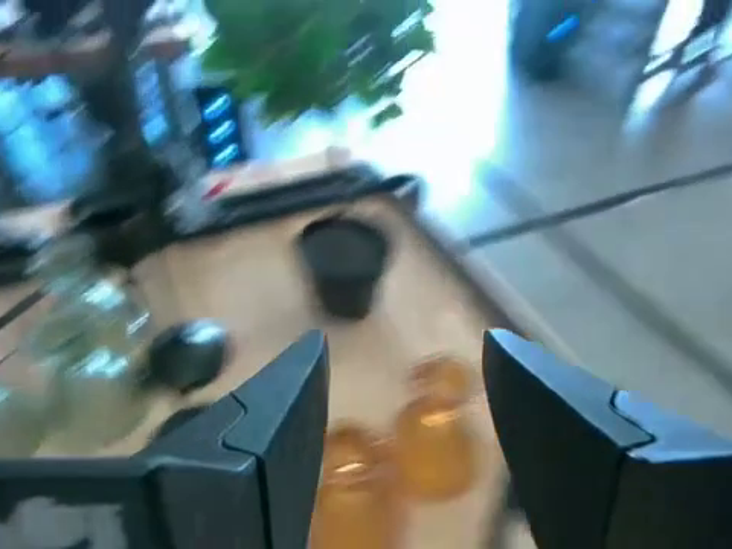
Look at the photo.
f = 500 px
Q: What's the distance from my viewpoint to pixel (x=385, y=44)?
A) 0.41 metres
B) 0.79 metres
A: A) 0.41 metres
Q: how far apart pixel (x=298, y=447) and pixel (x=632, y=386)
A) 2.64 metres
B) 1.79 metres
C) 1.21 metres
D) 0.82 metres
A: B) 1.79 metres
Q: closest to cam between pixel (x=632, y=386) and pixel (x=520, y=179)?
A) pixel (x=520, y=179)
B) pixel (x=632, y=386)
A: B) pixel (x=632, y=386)
